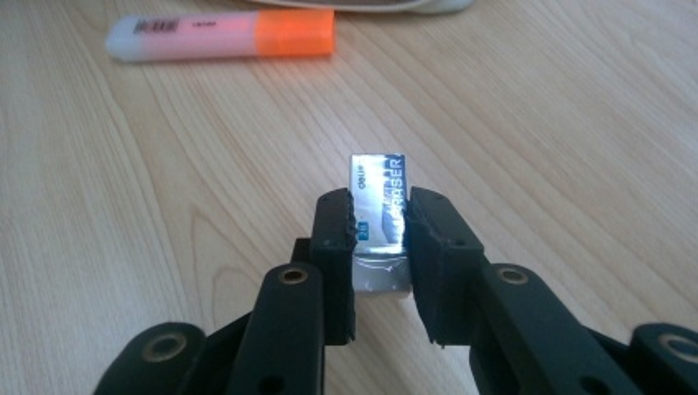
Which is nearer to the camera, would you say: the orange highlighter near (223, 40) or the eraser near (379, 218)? eraser
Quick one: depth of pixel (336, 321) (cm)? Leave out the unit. 8
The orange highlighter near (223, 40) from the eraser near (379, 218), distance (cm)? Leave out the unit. 14
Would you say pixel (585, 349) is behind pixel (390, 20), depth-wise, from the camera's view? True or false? false
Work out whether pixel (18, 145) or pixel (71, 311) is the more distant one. pixel (18, 145)
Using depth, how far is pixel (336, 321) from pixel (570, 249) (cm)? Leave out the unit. 11
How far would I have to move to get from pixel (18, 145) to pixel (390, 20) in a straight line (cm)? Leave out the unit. 20
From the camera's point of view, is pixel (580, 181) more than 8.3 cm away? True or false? true
